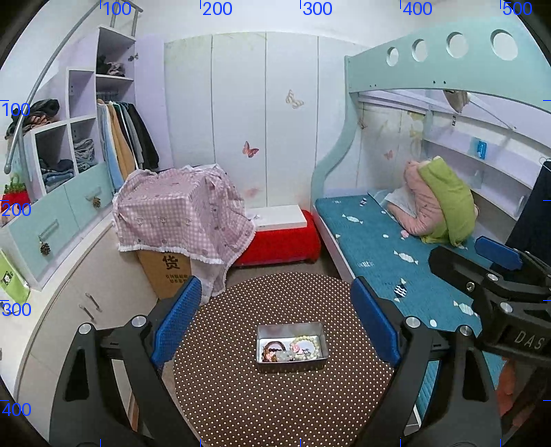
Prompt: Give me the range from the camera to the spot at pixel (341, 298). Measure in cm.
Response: 53.4

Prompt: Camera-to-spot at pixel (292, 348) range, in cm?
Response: 40.8

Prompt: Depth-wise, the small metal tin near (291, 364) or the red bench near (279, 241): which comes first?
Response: small metal tin

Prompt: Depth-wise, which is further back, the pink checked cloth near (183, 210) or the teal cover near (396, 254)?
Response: teal cover

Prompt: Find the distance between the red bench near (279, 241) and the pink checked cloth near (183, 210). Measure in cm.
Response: 76.1

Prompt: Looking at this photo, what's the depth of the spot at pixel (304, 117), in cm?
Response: 141.5

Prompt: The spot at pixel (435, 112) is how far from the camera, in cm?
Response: 133.0

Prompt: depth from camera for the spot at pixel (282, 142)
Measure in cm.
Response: 149.1

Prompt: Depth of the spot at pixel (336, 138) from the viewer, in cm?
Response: 151.1

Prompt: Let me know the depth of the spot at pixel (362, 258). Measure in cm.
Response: 107.3

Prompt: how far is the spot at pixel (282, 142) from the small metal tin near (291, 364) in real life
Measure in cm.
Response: 144.5

